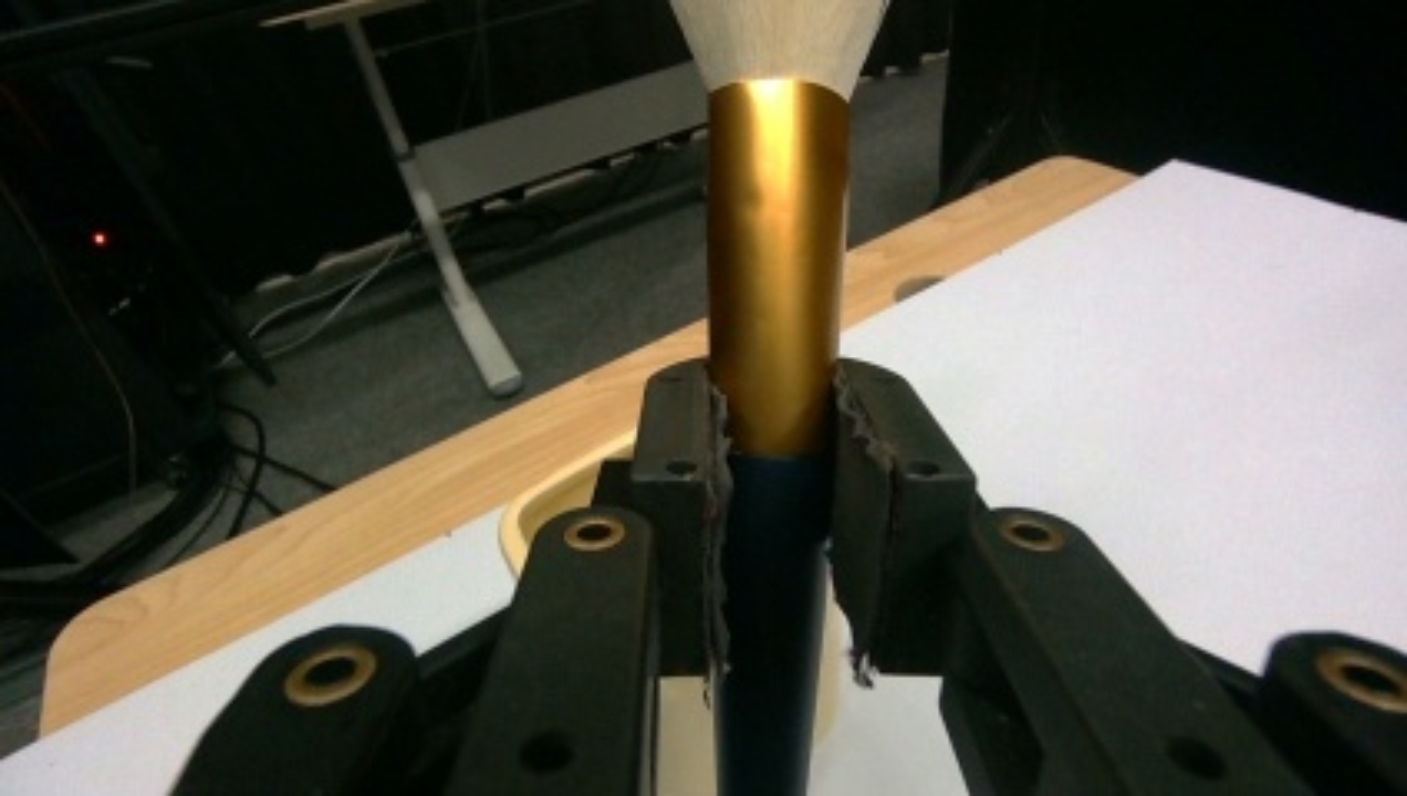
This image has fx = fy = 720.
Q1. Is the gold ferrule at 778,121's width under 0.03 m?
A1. Yes

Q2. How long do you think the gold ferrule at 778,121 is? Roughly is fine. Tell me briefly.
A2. Best guess, 0.04 m.

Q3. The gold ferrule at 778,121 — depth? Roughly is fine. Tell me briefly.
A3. It's about 0.08 m away.

